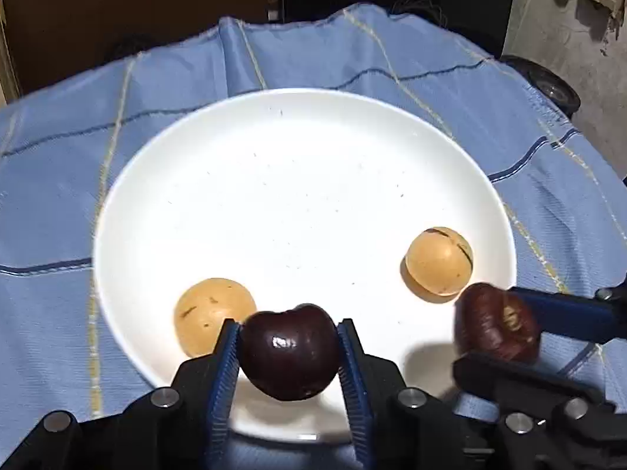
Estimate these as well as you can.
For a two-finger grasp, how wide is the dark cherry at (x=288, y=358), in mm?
Maybe 31 millimetres.
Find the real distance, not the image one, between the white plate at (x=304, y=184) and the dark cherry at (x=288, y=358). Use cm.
17.7 centimetres or so.
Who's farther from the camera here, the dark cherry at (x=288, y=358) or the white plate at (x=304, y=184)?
The white plate is further away.
